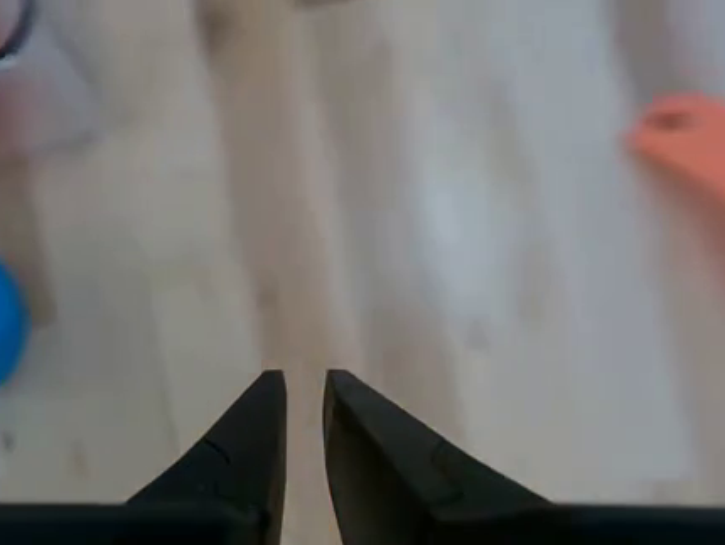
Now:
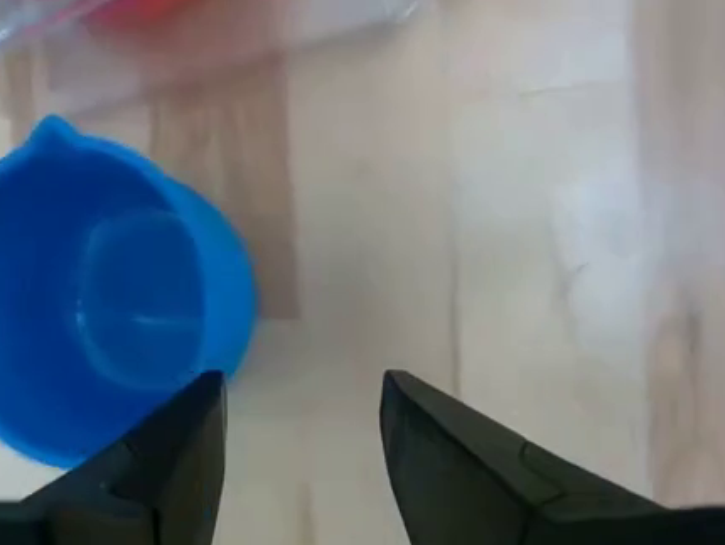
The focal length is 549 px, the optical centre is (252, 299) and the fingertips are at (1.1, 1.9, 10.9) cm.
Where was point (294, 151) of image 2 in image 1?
[42, 217]
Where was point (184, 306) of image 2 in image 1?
out of view
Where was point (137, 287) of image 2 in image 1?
out of view
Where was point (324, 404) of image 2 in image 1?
[79, 379]
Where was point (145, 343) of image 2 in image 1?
out of view
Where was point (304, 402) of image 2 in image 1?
[65, 379]
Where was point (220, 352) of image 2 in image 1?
out of view
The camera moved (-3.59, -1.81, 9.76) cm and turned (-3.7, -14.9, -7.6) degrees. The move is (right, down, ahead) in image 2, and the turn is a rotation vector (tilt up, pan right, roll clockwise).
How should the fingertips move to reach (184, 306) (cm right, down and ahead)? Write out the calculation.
Same point in image 1: out of view, so can't triangulate
Depth by eye: about 16.8 cm
Right of the camera = (x - centre x) * depth / focal length = (184 - 252) * 16.8 / 549 = -2.1 cm
Down from the camera = (y - centre y) * depth / focal length = (306 - 299) * 16.8 / 549 = 0.2 cm
From the fingertips = (right, down, depth) - fingertips = (-2.1, 0.2, 16.8) - (1.1, 1.9, 10.9) = (-3.2, -1.7, 5.9) cm
Would closing now pinch that exact spot? no
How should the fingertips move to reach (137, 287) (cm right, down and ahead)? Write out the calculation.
Same point in image 1: out of view, so can't triangulate
Depth by eye: about 17.2 cm
Right of the camera = (x - centre x) * depth / focal length = (137 - 252) * 17.2 / 549 = -3.6 cm
Down from the camera = (y - centre y) * depth / focal length = (287 - 299) * 17.2 / 549 = -0.4 cm
From the fingertips = (right, down, depth) - fingertips = (-3.6, -0.4, 17.2) - (1.1, 1.9, 10.9) = (-4.7, -2.3, 6.3) cm
Would closing now pinch that exact spot? no
